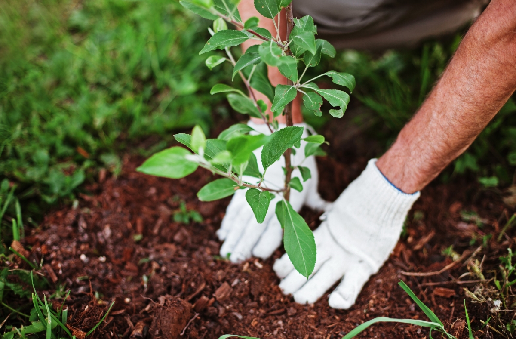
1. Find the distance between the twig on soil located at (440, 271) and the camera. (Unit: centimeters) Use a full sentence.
The z-distance from the camera to the twig on soil located at (440, 271) is 63.7 cm.
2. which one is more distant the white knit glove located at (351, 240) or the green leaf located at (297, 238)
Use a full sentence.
Of the white knit glove located at (351, 240) and the green leaf located at (297, 238), the one with the larger depth is the white knit glove.
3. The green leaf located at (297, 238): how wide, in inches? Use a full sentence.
The physical width of the green leaf located at (297, 238) comes out to 1.4 in.
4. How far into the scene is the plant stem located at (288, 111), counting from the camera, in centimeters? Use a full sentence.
In this image, the depth of the plant stem located at (288, 111) is roughly 53.0 cm.
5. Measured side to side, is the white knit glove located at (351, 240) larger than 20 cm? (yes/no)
No
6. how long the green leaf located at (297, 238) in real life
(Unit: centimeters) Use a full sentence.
Measured along its longest side, the green leaf located at (297, 238) is about 9.3 cm.
